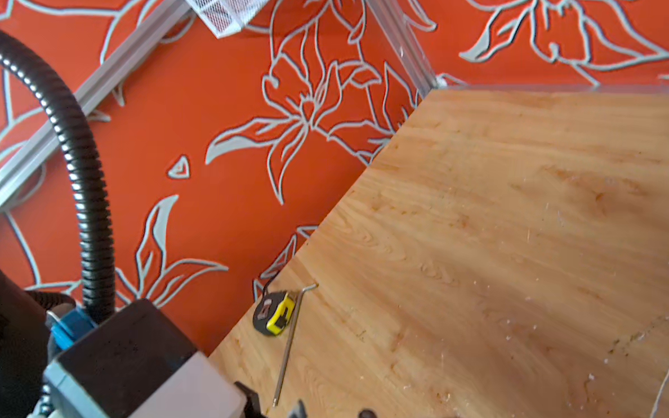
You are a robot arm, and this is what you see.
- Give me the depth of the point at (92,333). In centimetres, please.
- It's roughly 10.4 cm from the lens.
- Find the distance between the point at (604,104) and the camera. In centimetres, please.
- Maybe 51.2 cm.
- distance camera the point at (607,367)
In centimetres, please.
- It's roughly 33.2 cm from the lens.
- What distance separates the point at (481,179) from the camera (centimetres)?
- Looks like 56.6 cm.
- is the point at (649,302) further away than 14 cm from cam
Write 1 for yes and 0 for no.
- 1
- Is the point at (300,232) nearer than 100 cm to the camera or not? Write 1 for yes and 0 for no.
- 1
